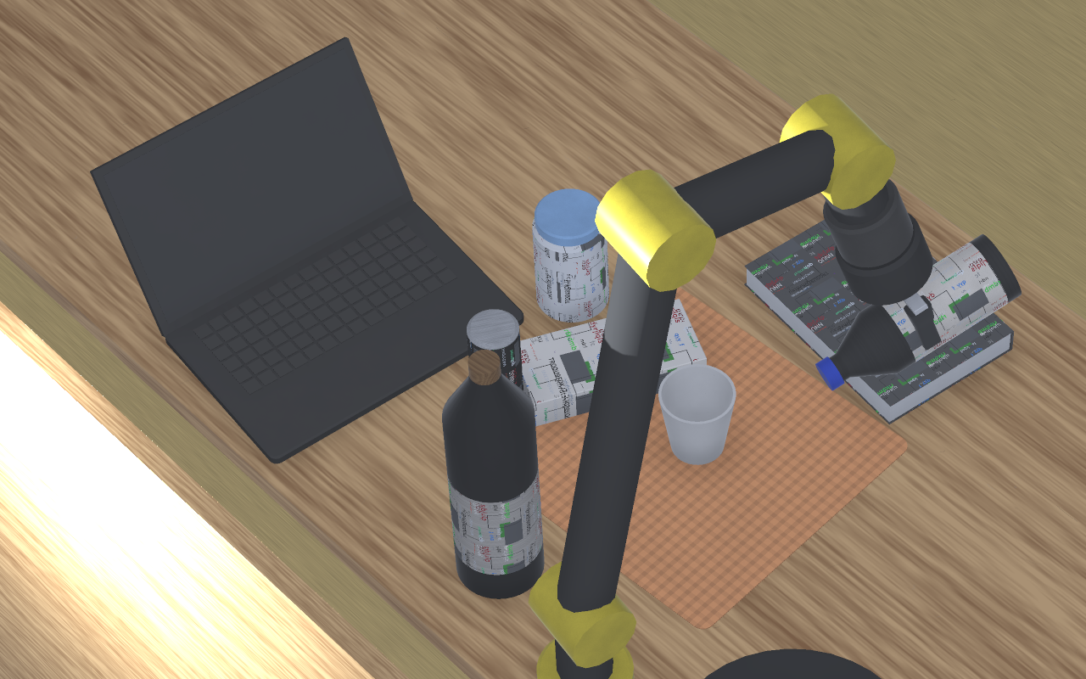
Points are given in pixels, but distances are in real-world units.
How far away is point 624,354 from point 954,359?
0.670 m

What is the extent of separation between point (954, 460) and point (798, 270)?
280 mm

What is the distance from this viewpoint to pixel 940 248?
11.979 feet

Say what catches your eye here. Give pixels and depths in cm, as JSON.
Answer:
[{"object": "jar", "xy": [569, 256], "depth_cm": 351.7}, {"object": "laptop", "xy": [293, 255], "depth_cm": 365.4}]

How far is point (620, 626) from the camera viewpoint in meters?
3.187

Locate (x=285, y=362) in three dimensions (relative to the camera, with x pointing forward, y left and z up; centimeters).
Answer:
(356.6, 26.8, -2.4)

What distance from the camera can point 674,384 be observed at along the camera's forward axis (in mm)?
3457

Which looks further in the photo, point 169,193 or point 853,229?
point 169,193

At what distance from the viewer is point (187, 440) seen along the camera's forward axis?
14.476ft

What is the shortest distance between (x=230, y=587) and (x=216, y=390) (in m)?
0.703

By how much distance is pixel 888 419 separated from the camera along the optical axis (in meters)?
3.496

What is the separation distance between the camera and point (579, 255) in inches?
138.50

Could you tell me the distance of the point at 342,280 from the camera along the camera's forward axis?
363.7 cm

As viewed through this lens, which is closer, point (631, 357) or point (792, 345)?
point (631, 357)

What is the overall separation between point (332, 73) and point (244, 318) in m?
0.278

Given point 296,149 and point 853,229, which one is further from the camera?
point 296,149

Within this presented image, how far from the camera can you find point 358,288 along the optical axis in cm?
363.0

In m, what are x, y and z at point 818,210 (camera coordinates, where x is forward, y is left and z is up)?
(3.694, -0.297, 0.140)
